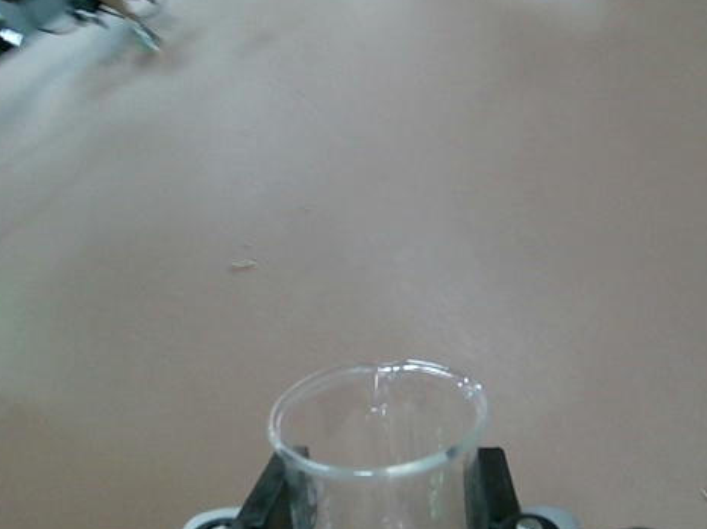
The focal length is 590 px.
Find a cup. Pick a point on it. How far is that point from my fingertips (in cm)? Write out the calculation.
Where the fingertips would meet: pixel (391, 473), depth ~ 16.4 cm
Cup: pixel (373, 440), depth ~ 16.8 cm
Forward = object depth - fingertip depth = 16.8 - 16.4 = 0.4 cm
Right of the fingertips ~ -0.5 cm
Down from the fingertips ~ -0.8 cm
Distance = sqrt(forward**2 + right**2 + down**2) = sqrt(0.4**2 + (-0.5)**2 + (-0.8)**2) = 1.0 cm
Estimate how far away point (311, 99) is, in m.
0.628
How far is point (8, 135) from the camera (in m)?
1.008
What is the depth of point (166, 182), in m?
0.639
